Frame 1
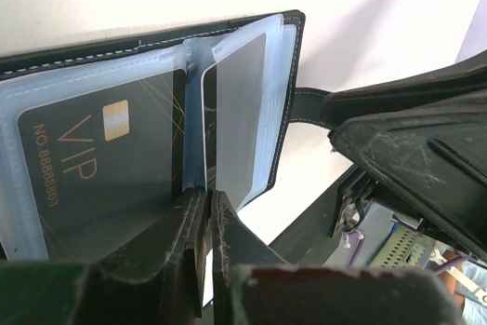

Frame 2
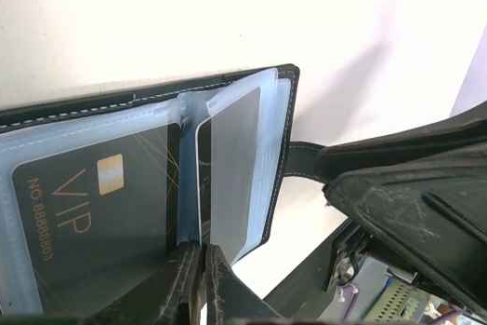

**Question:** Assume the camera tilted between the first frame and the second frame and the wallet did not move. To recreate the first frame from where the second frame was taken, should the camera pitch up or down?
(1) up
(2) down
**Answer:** 2

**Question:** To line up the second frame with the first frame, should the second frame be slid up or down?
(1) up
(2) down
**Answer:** 1

